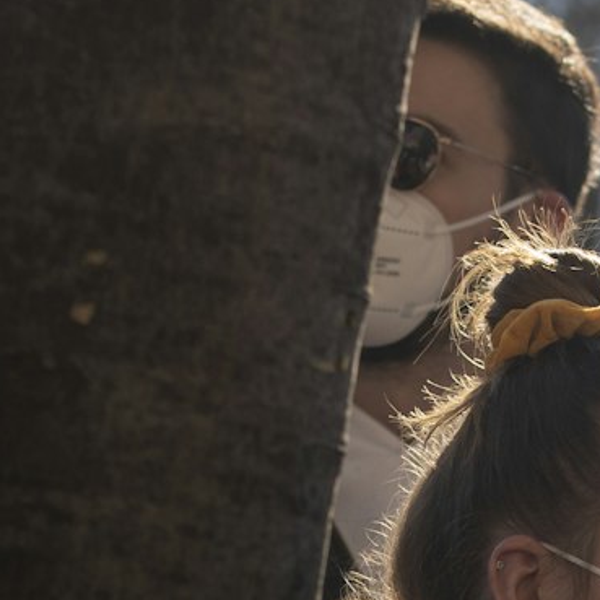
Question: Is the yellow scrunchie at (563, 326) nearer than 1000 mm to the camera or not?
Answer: Nope

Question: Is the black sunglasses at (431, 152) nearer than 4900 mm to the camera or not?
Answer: Yep

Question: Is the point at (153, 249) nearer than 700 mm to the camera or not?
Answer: Nope

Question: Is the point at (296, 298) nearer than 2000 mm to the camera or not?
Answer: Yep

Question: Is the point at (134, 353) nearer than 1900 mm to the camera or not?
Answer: Yep

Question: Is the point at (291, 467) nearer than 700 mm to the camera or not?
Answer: Nope

